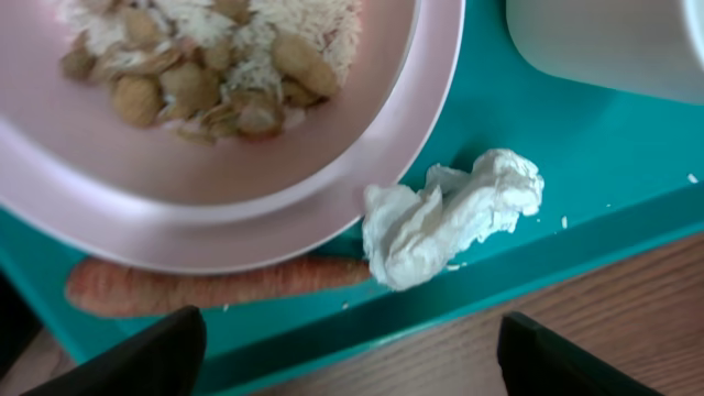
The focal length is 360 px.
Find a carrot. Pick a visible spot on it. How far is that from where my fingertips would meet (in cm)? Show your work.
Where the fingertips would meet: pixel (349, 325), depth ≈ 9.5 cm
Carrot: pixel (113, 290), depth ≈ 13.7 cm
Forward = object depth − fingertip depth = 13.7 − 9.5 = 4.2 cm
Right of the fingertips ≈ -9.2 cm
Down from the fingertips ≈ 0.2 cm
Straight-line distance = √(forward² + right² + down²) = √(4.2² + (-9.2)² + 0.2²) = 10.1 cm
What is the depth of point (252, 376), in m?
0.17
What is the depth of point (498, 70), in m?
0.15
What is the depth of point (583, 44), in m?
0.10
